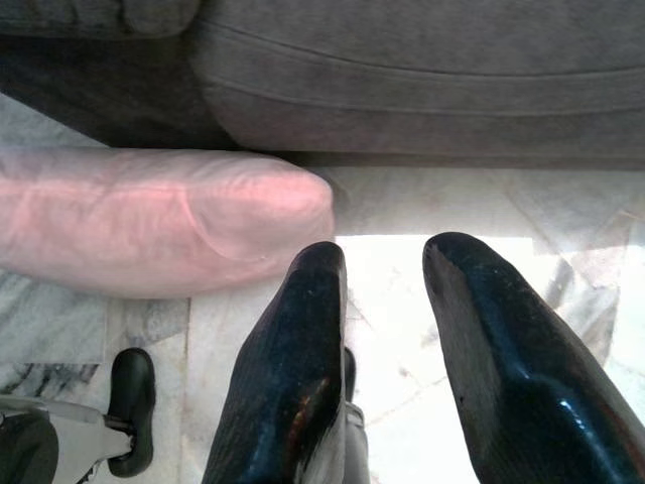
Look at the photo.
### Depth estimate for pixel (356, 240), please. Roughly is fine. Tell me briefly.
Looks like 693 mm.

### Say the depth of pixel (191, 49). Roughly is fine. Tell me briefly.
314 mm from the camera.

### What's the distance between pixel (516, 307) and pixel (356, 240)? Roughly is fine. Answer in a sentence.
They're about 629 mm apart.

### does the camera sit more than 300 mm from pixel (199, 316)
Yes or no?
yes

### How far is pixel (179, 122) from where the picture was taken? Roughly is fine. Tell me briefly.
Close to 463 mm.

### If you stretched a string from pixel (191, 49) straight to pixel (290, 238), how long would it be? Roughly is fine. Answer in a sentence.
They're about 219 mm apart.

